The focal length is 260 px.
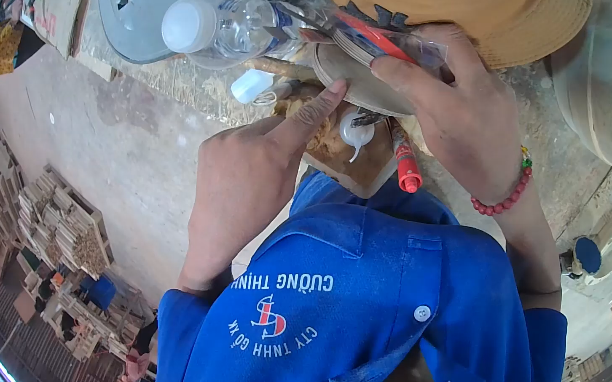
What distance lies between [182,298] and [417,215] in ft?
0.948

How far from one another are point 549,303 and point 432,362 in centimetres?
21.7

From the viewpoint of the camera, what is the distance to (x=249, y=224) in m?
0.187

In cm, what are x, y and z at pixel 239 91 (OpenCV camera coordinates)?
(-8.5, -12.2, 30.2)

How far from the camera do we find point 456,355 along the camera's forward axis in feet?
0.412

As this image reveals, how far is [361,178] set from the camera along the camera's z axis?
0.308 meters

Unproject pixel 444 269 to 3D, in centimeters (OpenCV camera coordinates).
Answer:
(9.9, 6.0, 16.4)

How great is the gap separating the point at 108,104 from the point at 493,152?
6.492ft

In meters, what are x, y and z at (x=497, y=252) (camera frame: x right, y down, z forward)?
(0.165, 0.058, 0.177)

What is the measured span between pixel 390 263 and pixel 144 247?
269.9 cm

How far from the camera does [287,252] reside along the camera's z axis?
0.191 m

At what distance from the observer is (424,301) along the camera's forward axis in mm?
157

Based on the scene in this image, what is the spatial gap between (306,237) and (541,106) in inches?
15.43

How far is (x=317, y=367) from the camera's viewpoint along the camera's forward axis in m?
0.144

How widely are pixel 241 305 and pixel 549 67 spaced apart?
0.479 meters

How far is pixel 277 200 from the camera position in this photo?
190 mm

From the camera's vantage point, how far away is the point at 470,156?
0.135m

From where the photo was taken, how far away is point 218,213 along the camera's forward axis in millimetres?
183
